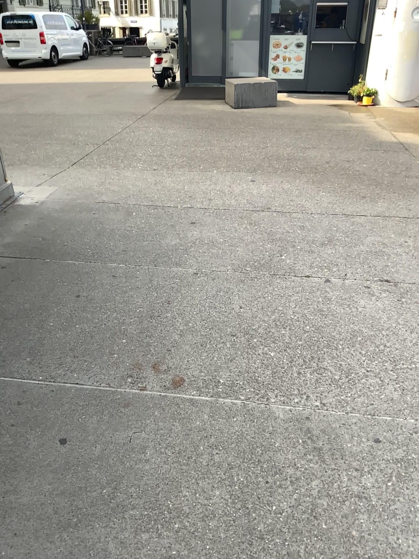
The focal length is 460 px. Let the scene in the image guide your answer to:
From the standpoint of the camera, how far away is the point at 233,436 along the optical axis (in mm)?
1796

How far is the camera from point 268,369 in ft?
7.09

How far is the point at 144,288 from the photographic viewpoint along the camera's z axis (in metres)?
2.83

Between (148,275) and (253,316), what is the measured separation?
2.63 ft

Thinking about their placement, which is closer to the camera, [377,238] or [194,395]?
[194,395]

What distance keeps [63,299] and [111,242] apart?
83 centimetres

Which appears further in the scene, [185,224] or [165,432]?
[185,224]

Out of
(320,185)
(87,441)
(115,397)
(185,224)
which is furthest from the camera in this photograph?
(320,185)

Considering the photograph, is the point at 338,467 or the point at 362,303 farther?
the point at 362,303

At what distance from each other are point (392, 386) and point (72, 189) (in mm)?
3551

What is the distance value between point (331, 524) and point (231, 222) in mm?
2609

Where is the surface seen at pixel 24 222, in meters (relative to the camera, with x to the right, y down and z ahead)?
(-1.52, -0.42, 3.82)

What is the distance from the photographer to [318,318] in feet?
8.26

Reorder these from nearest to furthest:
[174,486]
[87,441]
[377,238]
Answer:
[174,486], [87,441], [377,238]

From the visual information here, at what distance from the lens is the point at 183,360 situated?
2225mm

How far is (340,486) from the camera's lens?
1594 millimetres

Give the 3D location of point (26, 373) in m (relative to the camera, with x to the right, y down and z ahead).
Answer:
(-0.84, 0.46, 2.14)

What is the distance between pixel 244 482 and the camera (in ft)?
5.28

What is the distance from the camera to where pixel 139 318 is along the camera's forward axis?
2537 millimetres

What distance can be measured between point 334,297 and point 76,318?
147 centimetres

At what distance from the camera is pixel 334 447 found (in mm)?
1741

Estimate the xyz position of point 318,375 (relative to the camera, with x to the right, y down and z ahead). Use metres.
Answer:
(0.50, 0.46, 2.11)

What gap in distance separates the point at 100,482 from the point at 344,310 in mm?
1585
